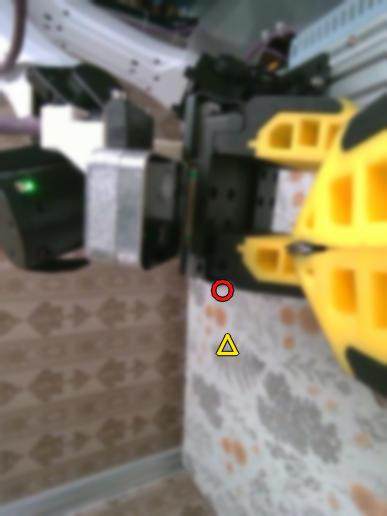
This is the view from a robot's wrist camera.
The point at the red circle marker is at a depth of 59.2 centimetres.
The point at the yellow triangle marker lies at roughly 58.0 centimetres from the camera.
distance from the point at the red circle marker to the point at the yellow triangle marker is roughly 10.0 centimetres
